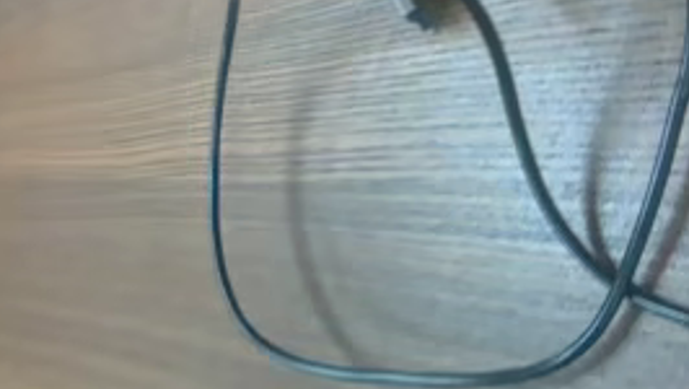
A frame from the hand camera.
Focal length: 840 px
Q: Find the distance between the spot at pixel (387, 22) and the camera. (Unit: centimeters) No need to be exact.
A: about 26 cm
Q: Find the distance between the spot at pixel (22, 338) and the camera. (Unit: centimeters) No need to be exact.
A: about 48 cm
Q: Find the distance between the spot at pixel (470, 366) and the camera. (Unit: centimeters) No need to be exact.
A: about 23 cm
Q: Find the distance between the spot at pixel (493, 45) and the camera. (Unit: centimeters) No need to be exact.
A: about 23 cm
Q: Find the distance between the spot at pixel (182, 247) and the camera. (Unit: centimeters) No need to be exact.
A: about 35 cm
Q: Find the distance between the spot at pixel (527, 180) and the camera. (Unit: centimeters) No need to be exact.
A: about 22 cm
